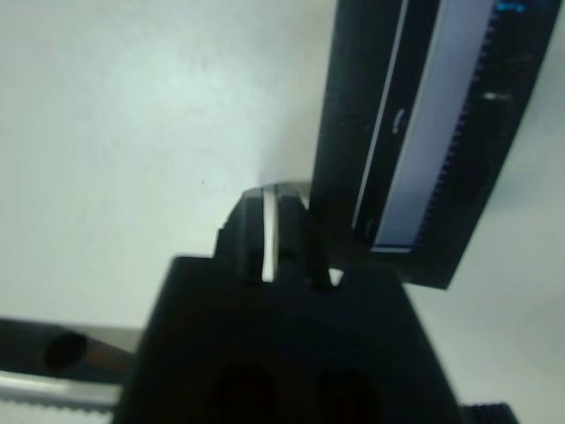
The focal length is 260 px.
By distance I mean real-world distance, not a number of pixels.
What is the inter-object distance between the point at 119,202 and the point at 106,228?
0.022 metres

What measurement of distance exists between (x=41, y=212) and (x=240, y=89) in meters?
0.144

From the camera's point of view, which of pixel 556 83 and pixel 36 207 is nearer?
pixel 556 83

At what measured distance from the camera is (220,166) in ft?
0.391

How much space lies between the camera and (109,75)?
0.112m

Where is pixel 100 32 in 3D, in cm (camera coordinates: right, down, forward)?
(-6.8, -7.4, 10.5)

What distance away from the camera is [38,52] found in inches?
4.52

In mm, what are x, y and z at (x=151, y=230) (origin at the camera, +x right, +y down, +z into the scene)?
(-64, 9, 144)

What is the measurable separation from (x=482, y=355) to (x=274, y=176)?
153 mm

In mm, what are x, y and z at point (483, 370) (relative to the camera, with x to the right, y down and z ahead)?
(126, 91, 148)

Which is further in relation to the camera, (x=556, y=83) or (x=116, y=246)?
(x=116, y=246)

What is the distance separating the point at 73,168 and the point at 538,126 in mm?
204

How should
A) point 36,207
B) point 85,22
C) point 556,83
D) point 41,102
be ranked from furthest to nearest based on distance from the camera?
point 36,207 > point 41,102 > point 85,22 > point 556,83

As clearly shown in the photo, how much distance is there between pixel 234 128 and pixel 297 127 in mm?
27

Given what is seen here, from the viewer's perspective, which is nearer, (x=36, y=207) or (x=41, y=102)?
(x=41, y=102)

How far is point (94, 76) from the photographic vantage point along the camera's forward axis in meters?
0.114

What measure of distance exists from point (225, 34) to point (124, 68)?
4.7 centimetres

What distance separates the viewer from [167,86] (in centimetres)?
10.9

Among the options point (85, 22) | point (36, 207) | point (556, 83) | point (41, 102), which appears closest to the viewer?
point (556, 83)

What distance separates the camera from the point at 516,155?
9.5cm

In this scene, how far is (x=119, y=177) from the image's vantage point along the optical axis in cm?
13.3

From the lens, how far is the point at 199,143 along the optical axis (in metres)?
0.116

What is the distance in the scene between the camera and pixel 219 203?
12.8 centimetres
